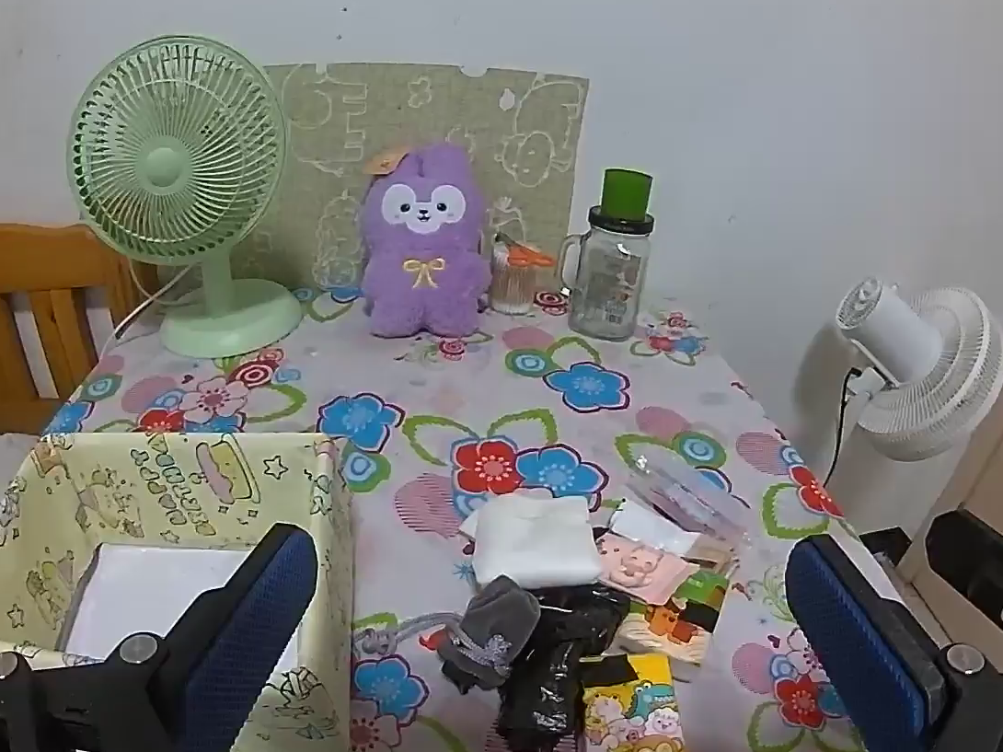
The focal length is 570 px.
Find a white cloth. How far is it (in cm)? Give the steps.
Pixel: (534, 540)
Edge pixels: (474, 542), (593, 539)
Span in pixels = √((593 − 474)² + (542 − 539)²) = 119 px
True span ≈ 7.1 cm
Depth = focal length × true span / span in pixels = 570 × 7.1 / 119 = 34.0 cm
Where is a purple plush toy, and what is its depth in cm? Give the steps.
Pixel: (427, 275)
Edge pixels: (365, 240), (478, 240)
Span in pixels = 478 − 365 = 113 px
True span ≈ 12.4 cm
Depth = focal length × true span / span in pixels = 570 × 12.4 / 113 = 62.5 cm
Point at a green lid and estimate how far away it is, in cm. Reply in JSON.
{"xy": [626, 188], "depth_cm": 56.7}
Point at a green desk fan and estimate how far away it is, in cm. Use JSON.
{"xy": [176, 146], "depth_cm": 36.8}
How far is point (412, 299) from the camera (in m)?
0.575
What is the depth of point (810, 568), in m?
0.097
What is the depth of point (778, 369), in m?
0.900
